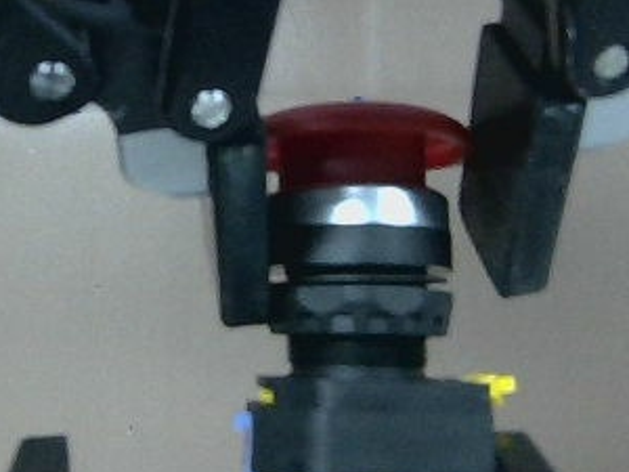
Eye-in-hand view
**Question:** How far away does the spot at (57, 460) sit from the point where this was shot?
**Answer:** 13.8 cm.

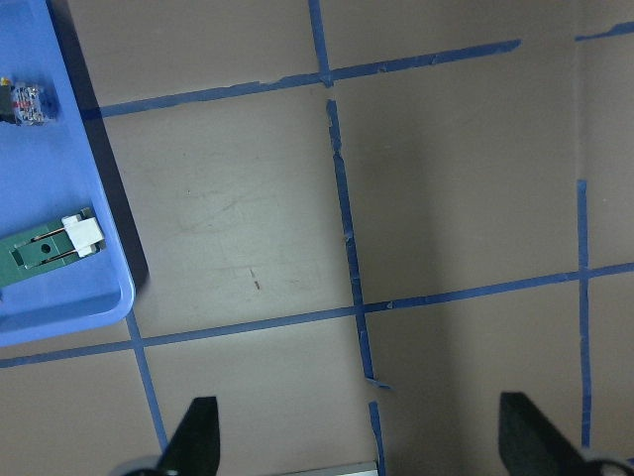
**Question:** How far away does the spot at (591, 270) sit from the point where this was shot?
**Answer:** 48.5 cm.

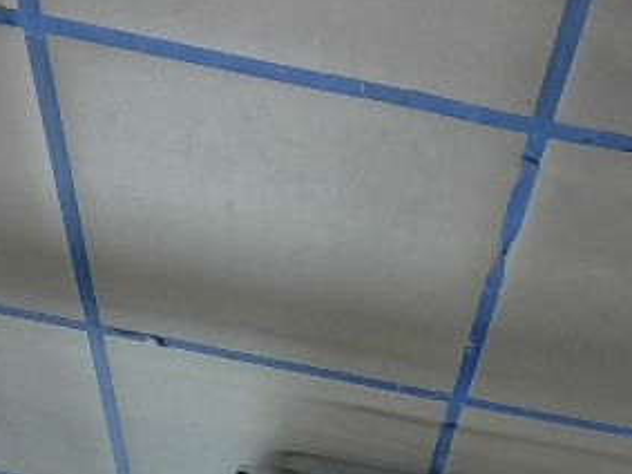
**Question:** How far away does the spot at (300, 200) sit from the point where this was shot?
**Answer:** 55.4 cm.

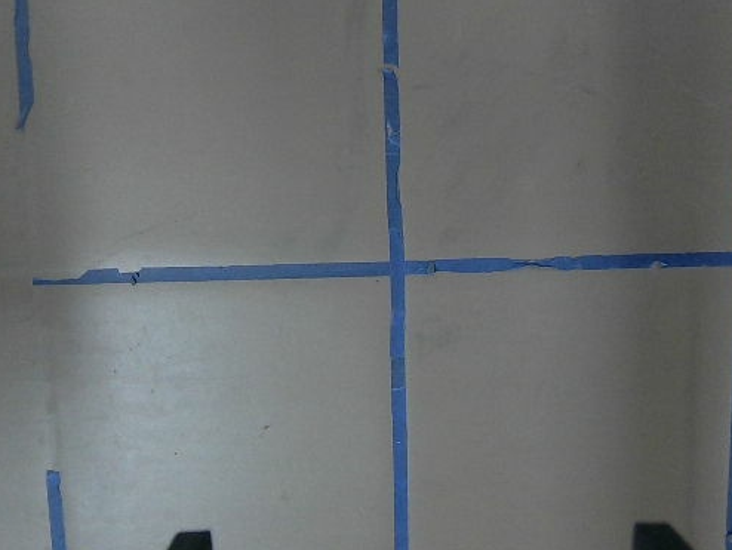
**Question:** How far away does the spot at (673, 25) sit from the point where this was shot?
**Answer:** 45.0 cm.

